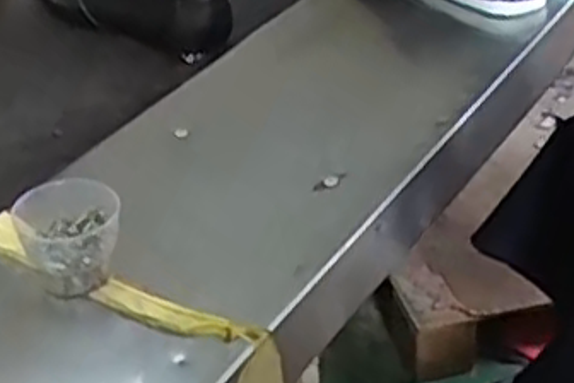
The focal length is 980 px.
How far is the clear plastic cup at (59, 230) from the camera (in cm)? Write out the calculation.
Opposite edges: (65, 178), (65, 298)
Real span ≈ 7.3 cm
Apparent span = 298 − 178 = 120 px
Depth = focal length × real span ÷ apparent span = 980 × 7.3 ÷ 120 = 59.6 cm
